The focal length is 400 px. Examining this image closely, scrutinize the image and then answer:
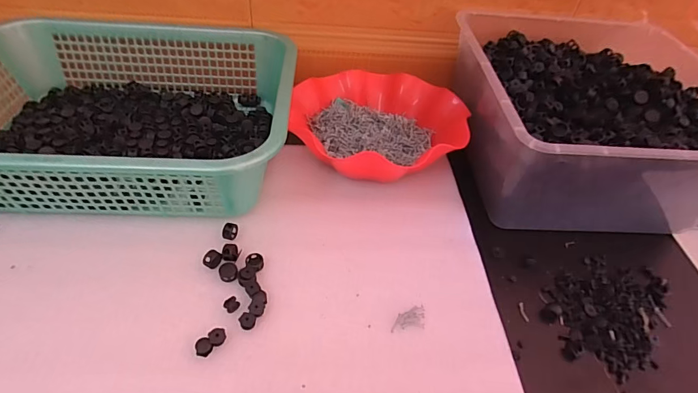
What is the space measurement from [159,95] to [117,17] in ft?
0.383

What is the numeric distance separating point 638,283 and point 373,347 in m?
0.297

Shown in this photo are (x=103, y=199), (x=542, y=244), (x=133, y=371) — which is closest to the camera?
(x=133, y=371)

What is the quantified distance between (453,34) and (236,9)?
0.308 m

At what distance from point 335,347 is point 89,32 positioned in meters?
0.538

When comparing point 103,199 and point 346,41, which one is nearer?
point 103,199

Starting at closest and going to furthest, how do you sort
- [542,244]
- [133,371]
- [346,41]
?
[133,371] → [542,244] → [346,41]

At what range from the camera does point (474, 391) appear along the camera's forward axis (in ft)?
1.075

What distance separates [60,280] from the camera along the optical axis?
1.230 feet

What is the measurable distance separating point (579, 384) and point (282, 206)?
333 mm

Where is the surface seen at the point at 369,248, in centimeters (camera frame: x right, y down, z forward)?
(2.2, 5.4, 42.2)

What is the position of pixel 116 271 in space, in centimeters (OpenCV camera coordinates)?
(-22.4, 7.2, 38.7)

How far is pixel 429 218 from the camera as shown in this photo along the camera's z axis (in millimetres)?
451

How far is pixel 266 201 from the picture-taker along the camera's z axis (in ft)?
1.483

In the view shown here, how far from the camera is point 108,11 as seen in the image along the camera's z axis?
0.548 metres

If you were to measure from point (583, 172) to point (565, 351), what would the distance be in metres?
0.171

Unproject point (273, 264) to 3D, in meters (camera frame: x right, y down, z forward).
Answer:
(-0.075, 0.068, 0.397)

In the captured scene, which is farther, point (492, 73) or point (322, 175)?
point (322, 175)

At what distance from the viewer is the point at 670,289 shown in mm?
429

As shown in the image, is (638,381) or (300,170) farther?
(300,170)

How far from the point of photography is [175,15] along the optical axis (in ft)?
1.815

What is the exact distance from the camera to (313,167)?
0.496m

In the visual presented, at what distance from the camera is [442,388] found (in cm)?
32.9
